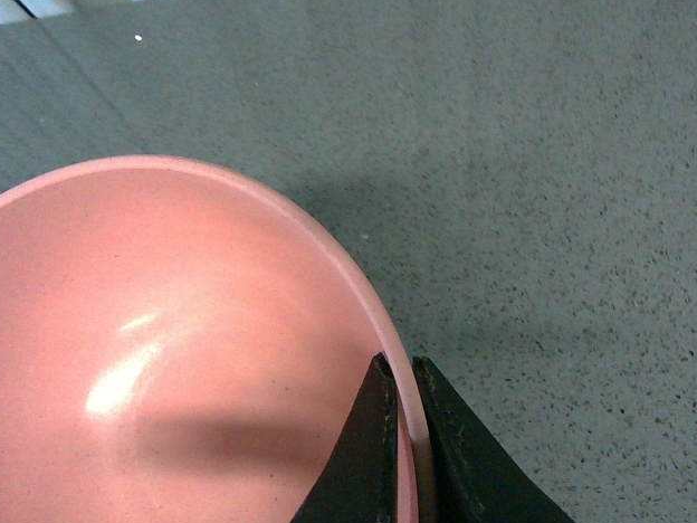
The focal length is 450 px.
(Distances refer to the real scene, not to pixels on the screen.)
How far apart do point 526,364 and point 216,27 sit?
0.396 metres

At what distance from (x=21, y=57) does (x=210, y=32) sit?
0.231 metres

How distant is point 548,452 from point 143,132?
0.375 metres

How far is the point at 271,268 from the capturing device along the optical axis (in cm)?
12.7

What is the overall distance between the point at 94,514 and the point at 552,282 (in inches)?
8.89

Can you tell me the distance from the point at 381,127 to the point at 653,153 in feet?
0.552

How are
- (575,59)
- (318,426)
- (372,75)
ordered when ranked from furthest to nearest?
(372,75), (575,59), (318,426)

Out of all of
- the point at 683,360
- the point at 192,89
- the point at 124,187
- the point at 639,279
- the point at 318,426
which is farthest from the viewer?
the point at 192,89

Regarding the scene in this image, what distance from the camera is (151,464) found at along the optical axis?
0.461 feet

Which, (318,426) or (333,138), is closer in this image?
(318,426)

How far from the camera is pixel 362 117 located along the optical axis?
0.324 m

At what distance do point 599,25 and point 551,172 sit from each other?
0.423 feet

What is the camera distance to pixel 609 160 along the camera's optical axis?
26.3 centimetres

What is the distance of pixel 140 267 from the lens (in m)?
0.138

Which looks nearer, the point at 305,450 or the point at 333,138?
the point at 305,450

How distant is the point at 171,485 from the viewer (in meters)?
0.138

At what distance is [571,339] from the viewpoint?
22.4cm

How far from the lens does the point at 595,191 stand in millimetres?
256

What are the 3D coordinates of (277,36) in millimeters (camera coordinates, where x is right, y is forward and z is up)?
(-62, 388, 197)

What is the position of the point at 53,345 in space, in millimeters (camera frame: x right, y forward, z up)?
(-94, 140, -27)

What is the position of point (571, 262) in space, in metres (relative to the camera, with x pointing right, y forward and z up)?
(0.121, 0.241, 0.000)

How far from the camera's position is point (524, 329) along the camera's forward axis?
232 millimetres

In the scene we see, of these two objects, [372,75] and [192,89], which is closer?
[372,75]
